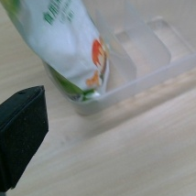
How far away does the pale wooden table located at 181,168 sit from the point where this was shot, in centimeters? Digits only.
22.9

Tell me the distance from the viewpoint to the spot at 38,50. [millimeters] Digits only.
187

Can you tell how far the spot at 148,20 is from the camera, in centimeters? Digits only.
35.0

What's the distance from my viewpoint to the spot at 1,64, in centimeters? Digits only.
34.6

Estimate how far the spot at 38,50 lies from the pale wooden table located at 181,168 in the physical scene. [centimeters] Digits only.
20.4

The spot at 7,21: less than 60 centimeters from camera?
yes

